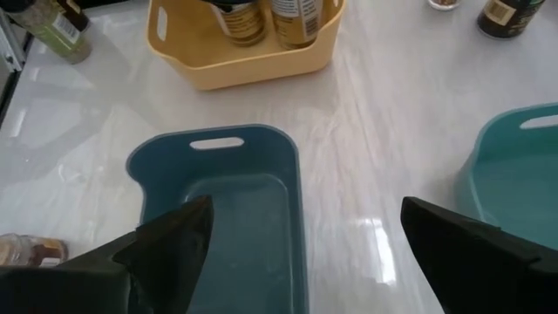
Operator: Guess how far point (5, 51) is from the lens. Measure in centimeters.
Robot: 41.5 centimeters
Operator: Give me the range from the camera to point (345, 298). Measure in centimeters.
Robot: 24.3 centimeters
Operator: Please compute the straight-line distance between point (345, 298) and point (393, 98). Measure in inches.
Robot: 8.3 inches
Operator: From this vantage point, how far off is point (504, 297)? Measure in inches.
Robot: 2.5 inches
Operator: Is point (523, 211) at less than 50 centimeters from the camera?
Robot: yes
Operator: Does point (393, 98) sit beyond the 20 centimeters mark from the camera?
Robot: yes
